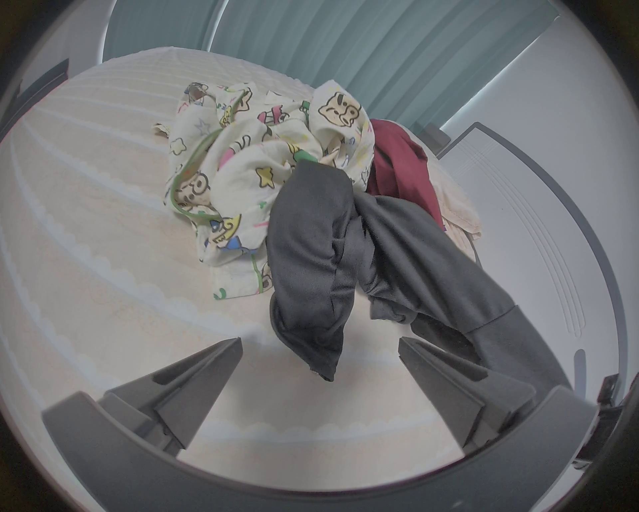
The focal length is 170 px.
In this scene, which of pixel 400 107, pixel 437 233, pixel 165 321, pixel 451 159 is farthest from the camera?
pixel 400 107

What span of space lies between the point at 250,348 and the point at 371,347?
12.2 centimetres

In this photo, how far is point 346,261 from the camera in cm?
16.4

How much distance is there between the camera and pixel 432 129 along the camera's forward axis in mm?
952

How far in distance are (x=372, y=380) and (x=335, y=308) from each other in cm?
8.9

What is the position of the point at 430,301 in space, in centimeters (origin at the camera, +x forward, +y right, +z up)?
(12.6, 9.3, -3.8)

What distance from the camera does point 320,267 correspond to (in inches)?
5.96

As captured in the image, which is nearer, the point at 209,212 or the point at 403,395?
the point at 209,212

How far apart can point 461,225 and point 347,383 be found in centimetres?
69.9

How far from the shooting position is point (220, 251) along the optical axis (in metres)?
0.113

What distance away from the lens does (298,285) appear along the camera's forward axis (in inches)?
5.33

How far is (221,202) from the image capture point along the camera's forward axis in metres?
0.110

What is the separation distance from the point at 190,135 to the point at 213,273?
0.160m

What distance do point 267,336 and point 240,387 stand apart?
0.044 metres

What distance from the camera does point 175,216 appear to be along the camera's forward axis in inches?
5.11

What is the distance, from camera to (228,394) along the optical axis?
93 millimetres

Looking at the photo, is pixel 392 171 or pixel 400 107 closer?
pixel 392 171

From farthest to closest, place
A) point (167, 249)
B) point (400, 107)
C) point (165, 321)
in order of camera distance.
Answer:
point (400, 107) > point (167, 249) > point (165, 321)

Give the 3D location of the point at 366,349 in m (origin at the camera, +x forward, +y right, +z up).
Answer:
(0.163, 0.050, -0.098)

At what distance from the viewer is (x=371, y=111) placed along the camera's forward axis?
1.004 meters

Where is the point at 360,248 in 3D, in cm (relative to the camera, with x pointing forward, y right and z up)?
(16.4, 4.1, 0.7)

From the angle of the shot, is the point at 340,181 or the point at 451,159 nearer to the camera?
the point at 340,181

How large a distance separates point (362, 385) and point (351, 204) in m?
0.177
